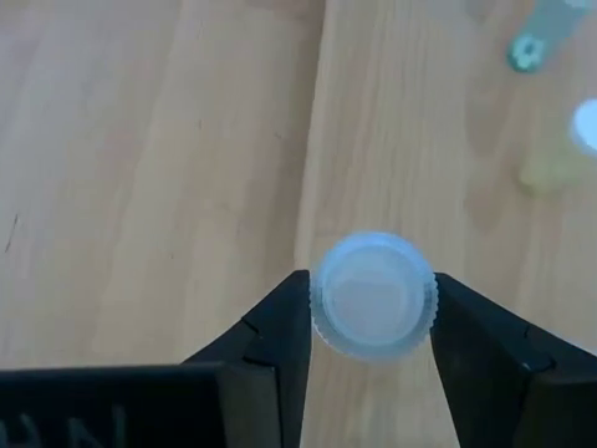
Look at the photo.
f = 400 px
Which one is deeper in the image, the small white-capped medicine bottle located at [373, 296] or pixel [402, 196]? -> Pixel [402, 196].
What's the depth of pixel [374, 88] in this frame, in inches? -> Around 9.6 in.
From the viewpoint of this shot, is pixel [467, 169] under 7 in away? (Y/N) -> N.
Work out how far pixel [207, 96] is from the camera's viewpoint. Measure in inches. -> Around 11.6 in.
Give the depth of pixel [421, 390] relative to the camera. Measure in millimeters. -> Around 198 mm.
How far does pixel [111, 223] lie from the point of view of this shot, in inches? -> Around 10.7 in.
